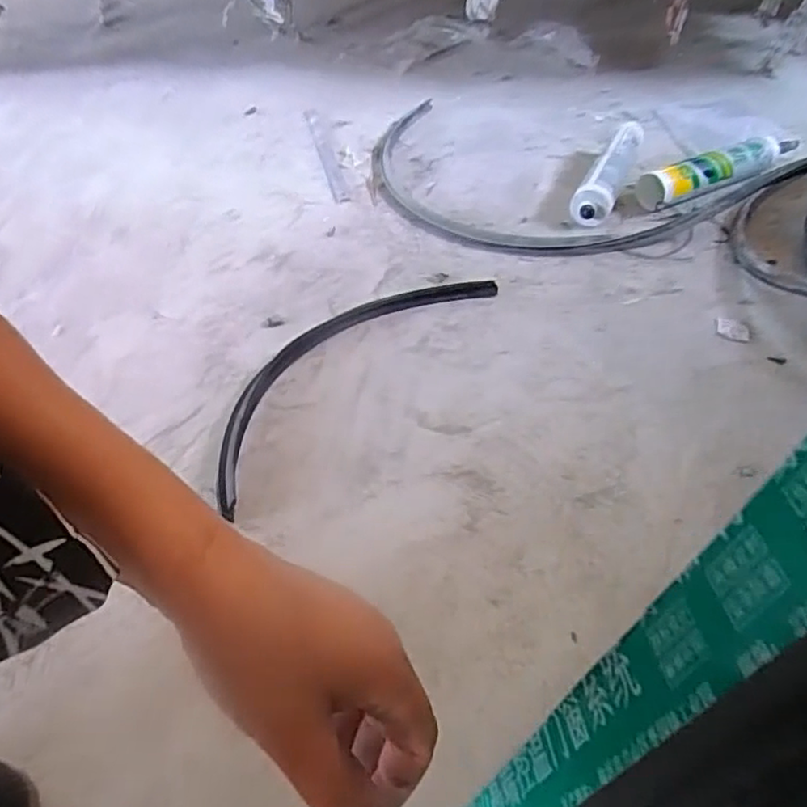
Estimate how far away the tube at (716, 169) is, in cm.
87.2
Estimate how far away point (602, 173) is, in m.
0.853
